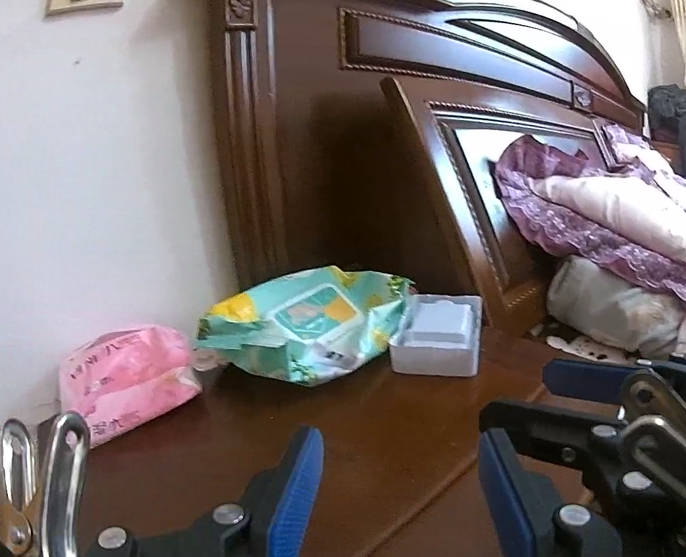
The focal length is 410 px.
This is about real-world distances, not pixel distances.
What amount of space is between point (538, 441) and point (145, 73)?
1.487 feet

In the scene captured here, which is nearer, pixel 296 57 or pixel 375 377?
pixel 375 377

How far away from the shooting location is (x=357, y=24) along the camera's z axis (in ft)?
1.477

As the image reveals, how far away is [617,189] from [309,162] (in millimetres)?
429

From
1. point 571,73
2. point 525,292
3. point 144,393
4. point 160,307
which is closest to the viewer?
point 144,393

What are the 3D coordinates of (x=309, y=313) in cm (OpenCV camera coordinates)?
(-3.3, 3.4, 39.7)

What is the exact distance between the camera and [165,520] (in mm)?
210

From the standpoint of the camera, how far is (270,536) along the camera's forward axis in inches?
2.65

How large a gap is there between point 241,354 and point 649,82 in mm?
2883

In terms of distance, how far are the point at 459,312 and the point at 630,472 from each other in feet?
1.017

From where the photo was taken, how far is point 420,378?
33.3cm

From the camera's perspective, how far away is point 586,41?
0.881m

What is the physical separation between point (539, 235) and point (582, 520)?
1.584 feet

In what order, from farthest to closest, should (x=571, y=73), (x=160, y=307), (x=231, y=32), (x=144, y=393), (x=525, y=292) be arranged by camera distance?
1. (x=571, y=73)
2. (x=525, y=292)
3. (x=160, y=307)
4. (x=231, y=32)
5. (x=144, y=393)

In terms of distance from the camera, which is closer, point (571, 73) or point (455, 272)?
point (455, 272)

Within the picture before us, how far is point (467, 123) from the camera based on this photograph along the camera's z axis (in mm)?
482

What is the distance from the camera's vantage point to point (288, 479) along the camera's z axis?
0.288 ft

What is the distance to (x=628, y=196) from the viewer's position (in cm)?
46.1

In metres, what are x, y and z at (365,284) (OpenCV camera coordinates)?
(0.025, 0.007, 0.445)

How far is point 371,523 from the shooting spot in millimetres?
197

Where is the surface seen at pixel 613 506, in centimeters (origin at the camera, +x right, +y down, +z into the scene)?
(6.2, 5.2, 6.8)

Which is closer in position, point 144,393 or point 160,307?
point 144,393

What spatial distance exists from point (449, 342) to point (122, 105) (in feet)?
1.310
